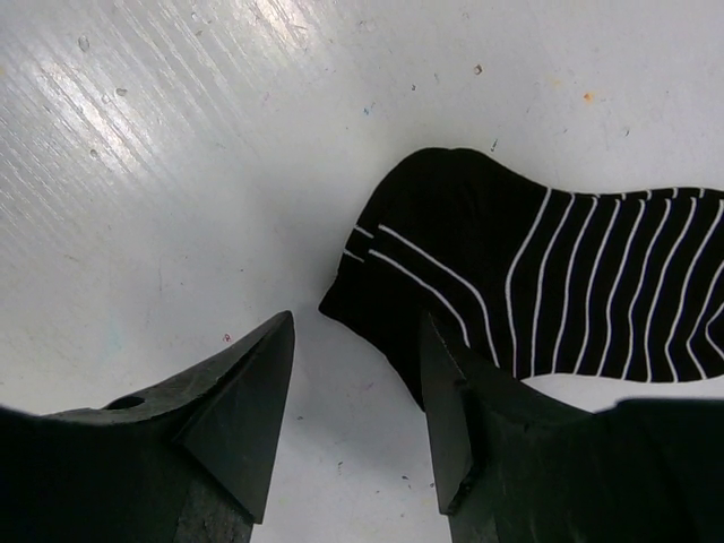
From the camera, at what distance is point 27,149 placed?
12.7 centimetres

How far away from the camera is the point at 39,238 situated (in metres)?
0.14

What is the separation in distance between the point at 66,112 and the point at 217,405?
0.10 m

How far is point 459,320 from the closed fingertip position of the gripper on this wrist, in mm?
44

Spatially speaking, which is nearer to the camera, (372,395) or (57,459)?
(57,459)

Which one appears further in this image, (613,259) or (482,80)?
(613,259)

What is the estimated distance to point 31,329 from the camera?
143 mm

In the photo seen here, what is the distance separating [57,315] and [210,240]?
55 millimetres

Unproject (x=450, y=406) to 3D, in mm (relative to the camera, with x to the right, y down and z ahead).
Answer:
(16, 28, 89)

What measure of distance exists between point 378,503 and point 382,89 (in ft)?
0.56

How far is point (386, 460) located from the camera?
0.619 ft

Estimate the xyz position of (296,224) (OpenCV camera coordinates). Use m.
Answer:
(-0.025, -0.015, 0.150)

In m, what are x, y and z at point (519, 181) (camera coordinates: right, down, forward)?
(0.053, -0.031, 0.157)

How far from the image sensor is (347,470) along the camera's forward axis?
0.611 feet

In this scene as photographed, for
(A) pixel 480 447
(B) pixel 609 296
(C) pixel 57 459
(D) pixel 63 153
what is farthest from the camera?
(B) pixel 609 296

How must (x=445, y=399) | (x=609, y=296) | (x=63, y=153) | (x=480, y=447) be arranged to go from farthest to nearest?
1. (x=609, y=296)
2. (x=63, y=153)
3. (x=445, y=399)
4. (x=480, y=447)

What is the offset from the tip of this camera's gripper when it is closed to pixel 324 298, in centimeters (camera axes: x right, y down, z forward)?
(-1.1, -0.8, 0.9)

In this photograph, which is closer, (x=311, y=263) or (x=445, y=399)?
(x=445, y=399)

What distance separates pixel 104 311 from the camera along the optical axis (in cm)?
14.6

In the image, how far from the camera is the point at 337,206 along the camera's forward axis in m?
0.15

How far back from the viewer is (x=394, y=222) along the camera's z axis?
152mm

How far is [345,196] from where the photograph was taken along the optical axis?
15.0cm

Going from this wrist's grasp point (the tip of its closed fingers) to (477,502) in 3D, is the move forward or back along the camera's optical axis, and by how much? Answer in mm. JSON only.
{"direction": "back", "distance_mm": 79}

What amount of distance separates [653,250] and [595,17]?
0.299 feet

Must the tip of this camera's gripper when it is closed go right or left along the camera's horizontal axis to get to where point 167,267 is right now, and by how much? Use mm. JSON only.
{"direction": "left", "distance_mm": 62}

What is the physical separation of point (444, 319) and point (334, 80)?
92 mm

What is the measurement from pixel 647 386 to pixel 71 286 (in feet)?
0.79
